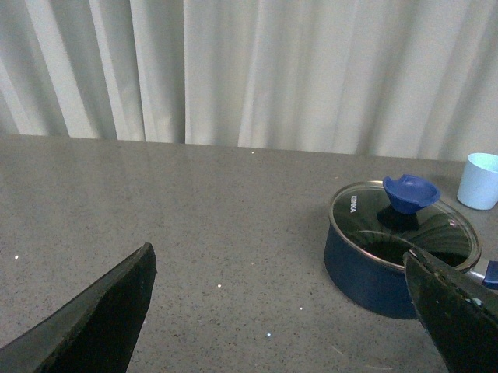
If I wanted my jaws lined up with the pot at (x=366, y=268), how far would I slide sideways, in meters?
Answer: right: 0.118 m
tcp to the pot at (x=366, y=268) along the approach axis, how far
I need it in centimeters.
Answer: around 16.8 cm
